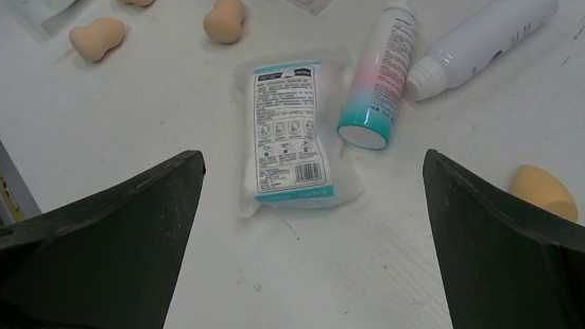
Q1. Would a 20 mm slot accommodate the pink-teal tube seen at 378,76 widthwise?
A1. No.

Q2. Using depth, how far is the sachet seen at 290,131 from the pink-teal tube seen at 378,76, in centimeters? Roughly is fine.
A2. 9 cm.

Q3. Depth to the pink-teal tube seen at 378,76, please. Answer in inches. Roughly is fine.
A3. 14 in.

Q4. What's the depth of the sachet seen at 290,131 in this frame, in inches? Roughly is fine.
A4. 13 in.

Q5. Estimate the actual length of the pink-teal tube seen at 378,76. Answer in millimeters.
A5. 143 mm.

